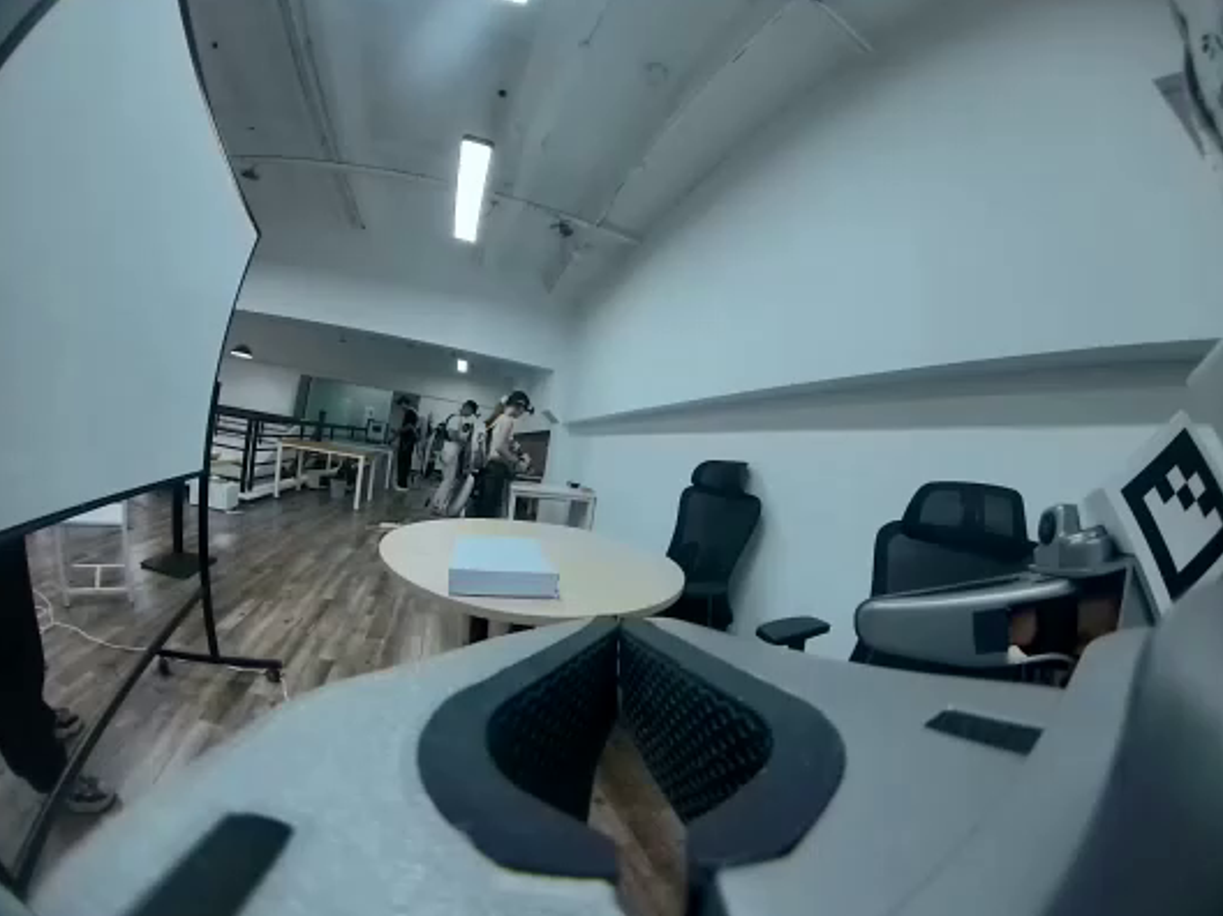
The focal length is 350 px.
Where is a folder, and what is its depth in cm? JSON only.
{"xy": [505, 579], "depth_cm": 72.2}
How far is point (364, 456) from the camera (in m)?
3.872
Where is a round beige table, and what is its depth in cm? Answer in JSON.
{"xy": [625, 584], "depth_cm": 94.8}
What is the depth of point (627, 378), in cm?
272.2
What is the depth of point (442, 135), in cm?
213.2
